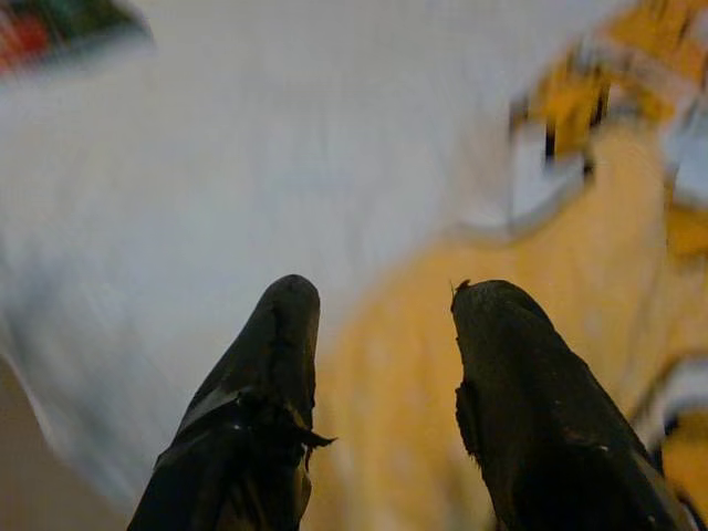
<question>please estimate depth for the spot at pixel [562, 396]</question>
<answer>roughly 6.2 cm</answer>
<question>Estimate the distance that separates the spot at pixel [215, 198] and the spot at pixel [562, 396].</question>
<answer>roughly 30.8 cm</answer>
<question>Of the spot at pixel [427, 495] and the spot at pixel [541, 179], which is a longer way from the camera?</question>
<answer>the spot at pixel [541, 179]</answer>
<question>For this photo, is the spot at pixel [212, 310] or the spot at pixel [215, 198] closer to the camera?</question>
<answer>the spot at pixel [212, 310]</answer>
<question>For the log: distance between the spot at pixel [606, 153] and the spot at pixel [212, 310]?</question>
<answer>roughly 24.9 cm</answer>
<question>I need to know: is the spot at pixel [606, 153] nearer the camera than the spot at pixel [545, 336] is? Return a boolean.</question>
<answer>false</answer>
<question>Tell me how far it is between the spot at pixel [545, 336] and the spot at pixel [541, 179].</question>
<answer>roughly 21.1 cm</answer>
